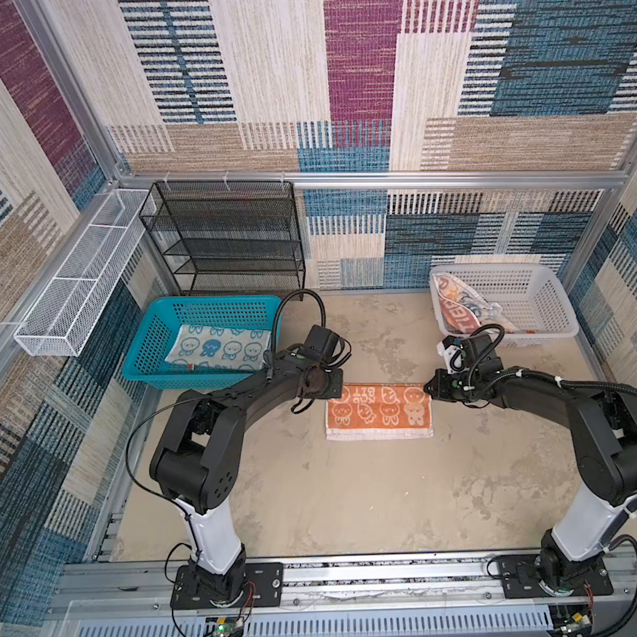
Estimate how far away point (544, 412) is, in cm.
61.5
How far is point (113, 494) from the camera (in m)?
0.91
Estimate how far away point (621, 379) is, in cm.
102.5
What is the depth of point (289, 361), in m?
0.69
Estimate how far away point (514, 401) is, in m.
0.68
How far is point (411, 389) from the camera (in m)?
0.97
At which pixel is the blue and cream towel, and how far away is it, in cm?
(203, 345), 108.8 cm
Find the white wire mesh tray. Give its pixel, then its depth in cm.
(99, 255), 83.0 cm
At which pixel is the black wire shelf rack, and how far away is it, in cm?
(215, 238), 111.5 cm
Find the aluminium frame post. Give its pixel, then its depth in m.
(573, 276), 1.203 m
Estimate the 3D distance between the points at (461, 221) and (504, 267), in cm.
20.6
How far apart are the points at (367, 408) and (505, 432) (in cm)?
32.6
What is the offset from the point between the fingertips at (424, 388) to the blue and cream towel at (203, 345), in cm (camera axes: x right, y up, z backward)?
-57.8, 9.7, -12.2
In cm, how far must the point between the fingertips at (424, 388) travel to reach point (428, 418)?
7.2
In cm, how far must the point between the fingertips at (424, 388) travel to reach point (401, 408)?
7.5
